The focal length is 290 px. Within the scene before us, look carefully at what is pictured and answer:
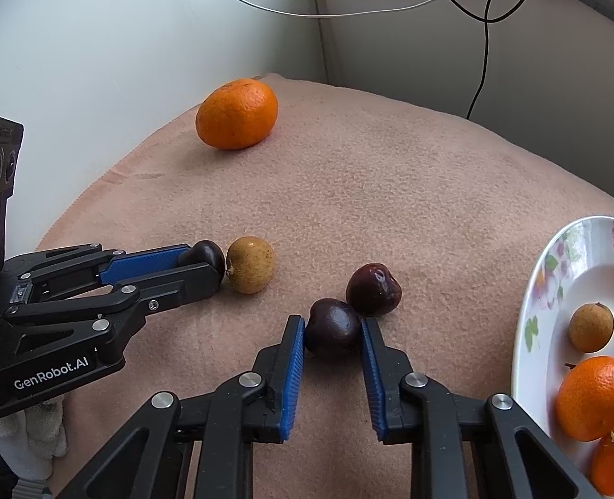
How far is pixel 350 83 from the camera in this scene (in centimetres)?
42.6

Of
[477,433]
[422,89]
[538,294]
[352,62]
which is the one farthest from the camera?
[352,62]

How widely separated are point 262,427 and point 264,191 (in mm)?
160

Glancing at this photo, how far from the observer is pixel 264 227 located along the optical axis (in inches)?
6.95

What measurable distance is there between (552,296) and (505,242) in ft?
0.169

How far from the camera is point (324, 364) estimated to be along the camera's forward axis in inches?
4.77

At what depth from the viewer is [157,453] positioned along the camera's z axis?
47mm

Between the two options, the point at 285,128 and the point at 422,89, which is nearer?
the point at 285,128

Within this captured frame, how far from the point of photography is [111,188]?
25.1 cm

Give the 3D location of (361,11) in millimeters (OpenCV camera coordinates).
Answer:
(70, -347, 308)

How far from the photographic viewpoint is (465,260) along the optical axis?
13.5 centimetres

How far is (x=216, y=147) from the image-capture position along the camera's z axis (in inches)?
9.17

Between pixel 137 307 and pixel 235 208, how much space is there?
4.11 inches

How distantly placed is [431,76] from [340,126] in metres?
0.208

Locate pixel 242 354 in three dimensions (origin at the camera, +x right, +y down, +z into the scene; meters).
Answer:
(-0.032, 0.050, 0.130)

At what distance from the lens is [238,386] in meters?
0.075

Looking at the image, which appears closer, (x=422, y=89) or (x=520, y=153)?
(x=520, y=153)

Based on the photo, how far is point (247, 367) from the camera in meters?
0.125

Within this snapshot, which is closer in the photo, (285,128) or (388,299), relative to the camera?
(388,299)

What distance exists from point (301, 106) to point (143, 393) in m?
0.276

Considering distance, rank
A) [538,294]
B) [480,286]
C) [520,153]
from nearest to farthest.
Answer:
[538,294], [480,286], [520,153]

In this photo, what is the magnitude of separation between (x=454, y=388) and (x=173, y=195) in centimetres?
23.3

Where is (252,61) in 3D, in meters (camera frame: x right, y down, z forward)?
(-0.081, -0.261, 0.333)
